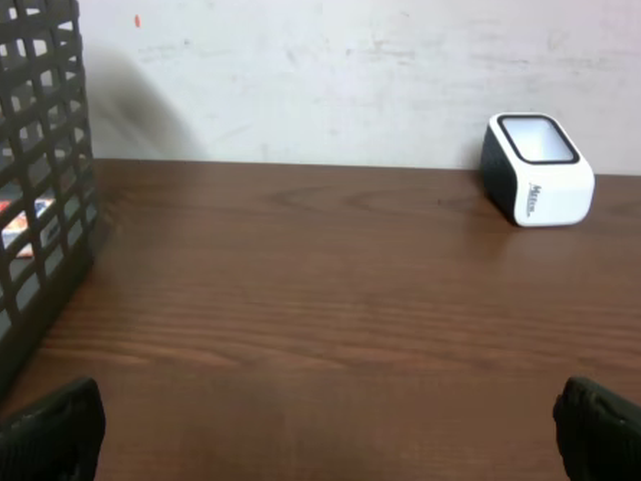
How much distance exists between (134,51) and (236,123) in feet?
0.460

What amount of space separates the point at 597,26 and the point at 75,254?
596 millimetres

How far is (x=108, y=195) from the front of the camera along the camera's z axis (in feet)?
1.736

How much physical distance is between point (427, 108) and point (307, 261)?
275 mm

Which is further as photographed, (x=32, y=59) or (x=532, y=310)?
(x=532, y=310)

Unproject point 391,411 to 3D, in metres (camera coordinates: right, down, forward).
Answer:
(0.044, 0.107, 0.291)

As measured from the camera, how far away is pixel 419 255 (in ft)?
1.444

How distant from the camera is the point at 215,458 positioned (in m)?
0.261

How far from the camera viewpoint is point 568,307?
1.250ft

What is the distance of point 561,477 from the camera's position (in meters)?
0.256

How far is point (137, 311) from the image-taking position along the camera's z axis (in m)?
0.364

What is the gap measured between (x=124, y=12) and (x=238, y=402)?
1.494 feet

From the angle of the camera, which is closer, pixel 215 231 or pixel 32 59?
pixel 32 59

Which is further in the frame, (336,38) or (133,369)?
(336,38)

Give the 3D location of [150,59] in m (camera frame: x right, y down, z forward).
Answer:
(-0.199, -0.212, 0.548)

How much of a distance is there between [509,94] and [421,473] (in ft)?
1.544

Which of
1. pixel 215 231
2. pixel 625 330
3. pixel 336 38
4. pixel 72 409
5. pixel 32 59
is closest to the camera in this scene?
pixel 72 409

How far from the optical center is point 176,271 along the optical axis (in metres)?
0.410

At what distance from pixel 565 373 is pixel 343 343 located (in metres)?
0.155

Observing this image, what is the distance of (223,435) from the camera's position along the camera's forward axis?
0.898 feet

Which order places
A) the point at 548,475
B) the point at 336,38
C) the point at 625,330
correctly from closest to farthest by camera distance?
1. the point at 548,475
2. the point at 625,330
3. the point at 336,38

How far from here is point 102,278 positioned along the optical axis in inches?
15.70

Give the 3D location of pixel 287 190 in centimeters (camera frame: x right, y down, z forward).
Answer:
(-3.9, -5.8, 54.9)
